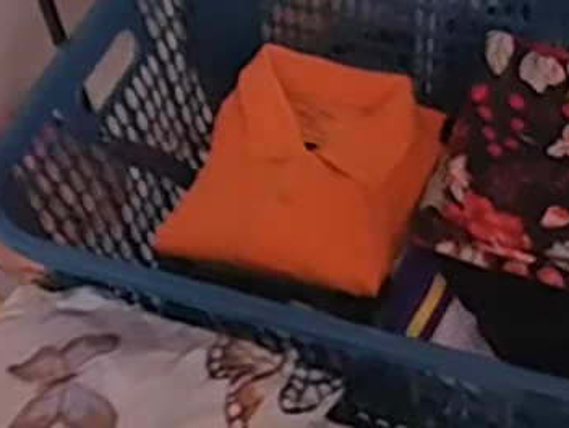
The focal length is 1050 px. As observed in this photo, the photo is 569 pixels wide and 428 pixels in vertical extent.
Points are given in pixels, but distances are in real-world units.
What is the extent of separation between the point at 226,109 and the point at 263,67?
5.8 cm

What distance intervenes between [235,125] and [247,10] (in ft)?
0.418

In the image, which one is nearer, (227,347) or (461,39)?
(227,347)

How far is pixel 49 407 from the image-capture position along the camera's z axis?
2.317 ft

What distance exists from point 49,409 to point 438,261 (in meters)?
0.339

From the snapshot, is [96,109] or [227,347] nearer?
[227,347]

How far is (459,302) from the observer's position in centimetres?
86.4

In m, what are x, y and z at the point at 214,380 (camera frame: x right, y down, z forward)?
(-0.046, 0.109, 0.703)

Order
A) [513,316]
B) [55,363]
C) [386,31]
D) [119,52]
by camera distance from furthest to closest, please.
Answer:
[386,31], [119,52], [513,316], [55,363]

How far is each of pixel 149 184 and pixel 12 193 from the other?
0.219m

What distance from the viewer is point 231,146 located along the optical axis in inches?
40.59

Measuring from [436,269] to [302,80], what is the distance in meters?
0.277

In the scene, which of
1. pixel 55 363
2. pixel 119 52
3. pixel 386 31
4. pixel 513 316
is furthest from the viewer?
pixel 386 31

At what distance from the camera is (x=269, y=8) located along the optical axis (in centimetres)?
106.6

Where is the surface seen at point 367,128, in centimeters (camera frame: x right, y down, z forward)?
(8.3, -8.6, 105.4)

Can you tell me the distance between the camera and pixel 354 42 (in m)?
1.058

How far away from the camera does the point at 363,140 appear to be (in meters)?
1.056

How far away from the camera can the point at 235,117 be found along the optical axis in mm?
1045

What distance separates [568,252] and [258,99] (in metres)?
0.364

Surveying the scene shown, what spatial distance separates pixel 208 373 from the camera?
0.710 m

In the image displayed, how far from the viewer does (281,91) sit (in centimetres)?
104.9

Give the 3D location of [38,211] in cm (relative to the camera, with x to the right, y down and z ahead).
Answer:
(-19.7, -0.2, 85.2)

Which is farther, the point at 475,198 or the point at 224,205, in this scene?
the point at 224,205
